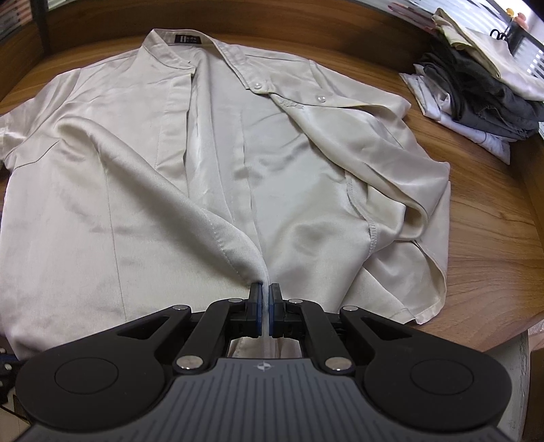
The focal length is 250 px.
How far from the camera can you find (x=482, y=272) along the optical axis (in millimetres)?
218

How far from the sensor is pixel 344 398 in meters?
0.04

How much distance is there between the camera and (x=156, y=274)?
0.15 metres

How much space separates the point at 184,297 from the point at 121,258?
0.06 meters

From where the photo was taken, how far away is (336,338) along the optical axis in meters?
0.07

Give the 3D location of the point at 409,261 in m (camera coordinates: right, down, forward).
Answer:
(0.122, 0.025, 0.206)

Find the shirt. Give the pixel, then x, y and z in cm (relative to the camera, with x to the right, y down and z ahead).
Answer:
[211,163], at (-5.7, -6.3, 21.6)

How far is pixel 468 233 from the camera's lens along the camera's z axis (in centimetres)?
24.0

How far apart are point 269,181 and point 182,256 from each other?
0.338 ft

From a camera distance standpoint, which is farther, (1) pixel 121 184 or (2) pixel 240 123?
(2) pixel 240 123

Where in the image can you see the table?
(483, 238)

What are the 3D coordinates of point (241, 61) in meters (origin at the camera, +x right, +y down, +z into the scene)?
(-0.049, -0.255, 0.306)

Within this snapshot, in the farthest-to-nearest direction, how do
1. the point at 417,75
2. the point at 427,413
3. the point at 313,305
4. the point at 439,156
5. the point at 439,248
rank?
the point at 417,75 > the point at 439,156 > the point at 439,248 > the point at 313,305 > the point at 427,413

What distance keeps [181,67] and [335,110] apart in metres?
0.22

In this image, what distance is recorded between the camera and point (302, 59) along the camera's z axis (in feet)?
1.10

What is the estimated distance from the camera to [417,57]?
0.40m

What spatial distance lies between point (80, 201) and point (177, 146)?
0.353ft

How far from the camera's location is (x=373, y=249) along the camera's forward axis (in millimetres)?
192

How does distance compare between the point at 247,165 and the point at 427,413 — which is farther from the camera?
the point at 247,165
